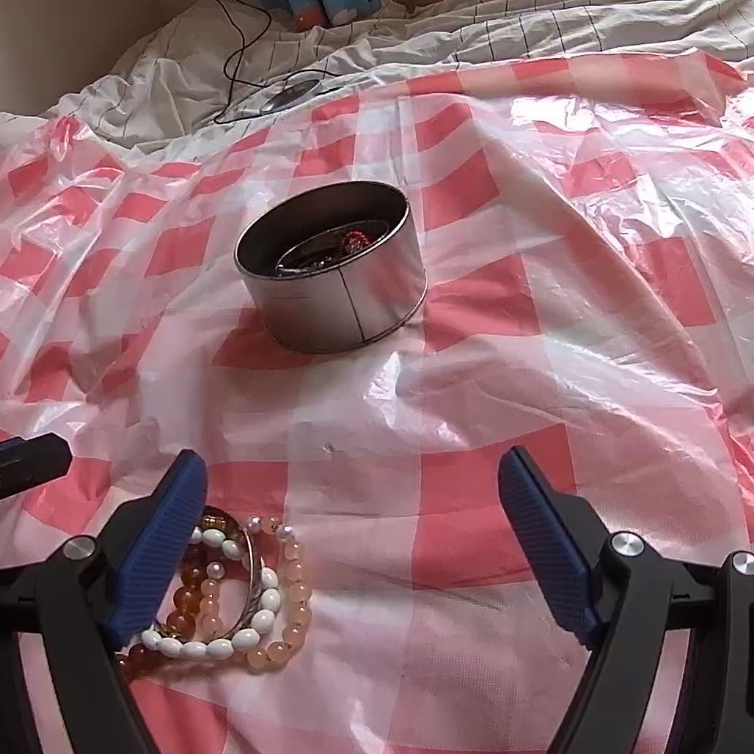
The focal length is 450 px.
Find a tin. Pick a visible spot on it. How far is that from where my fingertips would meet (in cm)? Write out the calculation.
Where the fingertips would meet: pixel (357, 464), depth ~ 12.9 cm
Tin: pixel (333, 282), depth ~ 20.2 cm
Ahead = object depth - fingertip depth = 20.2 - 12.9 = 7.3 cm
Right of the fingertips ~ -1.0 cm
Down from the fingertips ~ -6.2 cm
Total distance = sqrt(ahead**2 + right**2 + down**2) = sqrt(7.3**2 + (-1.0)**2 + (-6.2)**2) = 9.6 cm
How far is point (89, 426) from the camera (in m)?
0.254
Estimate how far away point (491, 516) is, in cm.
13.8
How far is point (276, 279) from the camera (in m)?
0.205
